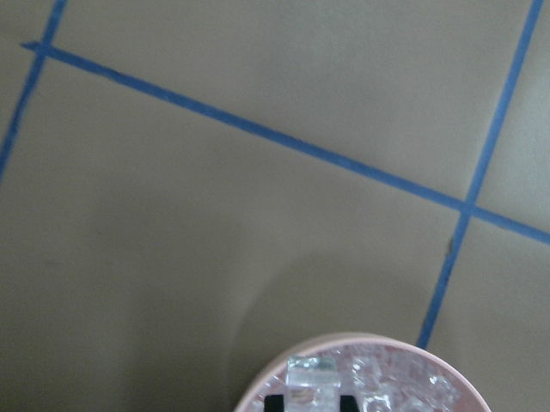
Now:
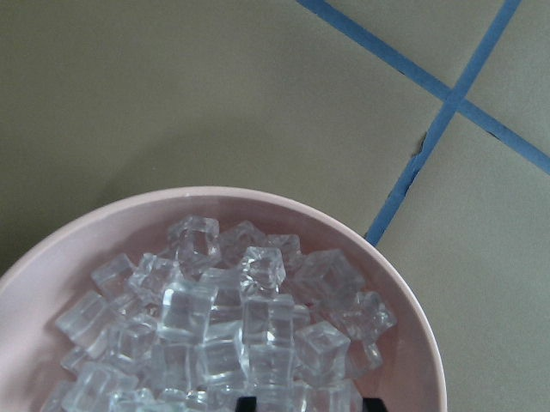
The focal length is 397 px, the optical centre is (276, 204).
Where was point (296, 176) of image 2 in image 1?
[365, 286]
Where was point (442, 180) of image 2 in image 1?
[471, 267]
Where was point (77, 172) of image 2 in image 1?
[220, 314]
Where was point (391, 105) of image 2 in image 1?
[422, 223]
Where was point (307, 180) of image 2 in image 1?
[373, 288]
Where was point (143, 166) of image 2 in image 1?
[262, 301]
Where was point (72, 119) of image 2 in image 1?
[211, 280]
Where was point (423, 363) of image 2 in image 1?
out of view
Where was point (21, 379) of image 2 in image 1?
out of view
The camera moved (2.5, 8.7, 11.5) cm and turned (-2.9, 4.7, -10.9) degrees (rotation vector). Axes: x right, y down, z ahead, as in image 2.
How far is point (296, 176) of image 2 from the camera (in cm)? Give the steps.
In image 1: (365, 286)
Lens distortion: small
With the camera's turn undone = (365, 286) rotated by (2.9, -4.7, 10.9) degrees = (316, 276)
Parallax in y = 276 - 176 = 100 px
Pixels from centre = 276 - 204 = 72 px
Depth = (focal length * move down - pixels from centre * move ahead) / parallax = (397 * 8.7 - 72 * 11.5) / 100 = (3453.9 - 828) / 100 = 2625.9 / 100 = 26.3 cm
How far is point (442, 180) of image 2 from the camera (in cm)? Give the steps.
In image 1: (471, 267)
Lens distortion: small
With the camera's turn undone = (471, 267) rotated by (2.9, -4.7, 10.9) degrees = (418, 276)
Parallax in y = 276 - 180 = 96 px
Pixels from centre = 276 - 204 = 72 px
Depth = (focal length * move down - pixels from centre * move ahead) / parallax = (397 * 8.7 - 72 * 11.5) / 96 = (3453.9 - 828) / 96 = 2625.9 / 96 = 27.4 cm
